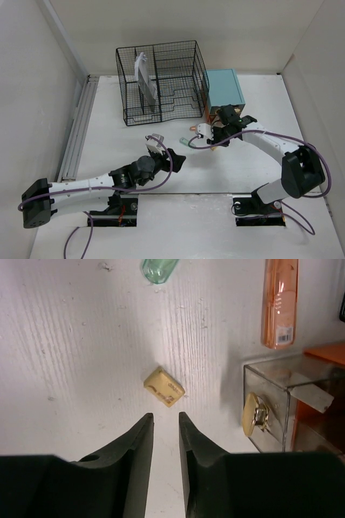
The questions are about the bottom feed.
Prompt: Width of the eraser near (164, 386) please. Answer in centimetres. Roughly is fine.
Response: 2 cm

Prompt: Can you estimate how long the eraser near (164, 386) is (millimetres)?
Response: 34 mm

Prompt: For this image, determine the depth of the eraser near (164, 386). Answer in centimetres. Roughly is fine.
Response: 19 cm

